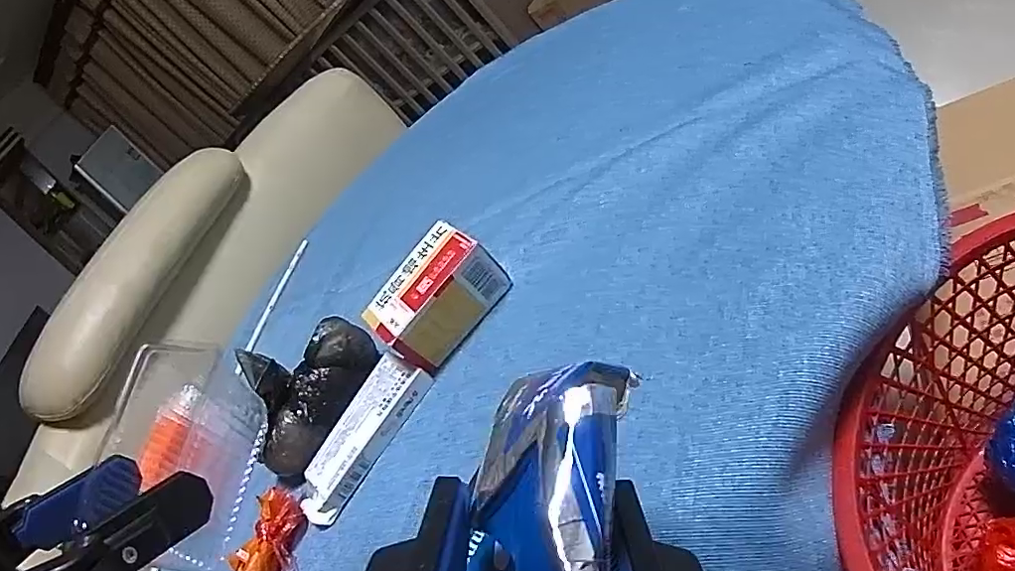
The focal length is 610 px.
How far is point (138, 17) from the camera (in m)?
2.900
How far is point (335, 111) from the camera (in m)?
1.080
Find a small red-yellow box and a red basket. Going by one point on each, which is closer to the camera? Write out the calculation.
Small red-yellow box: pixel (447, 284), depth ≈ 36.1 cm
Red basket: pixel (949, 401), depth ≈ 27.0 cm
Compare the depths: 27.0 < 36.1
Closer: red basket
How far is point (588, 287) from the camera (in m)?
0.337
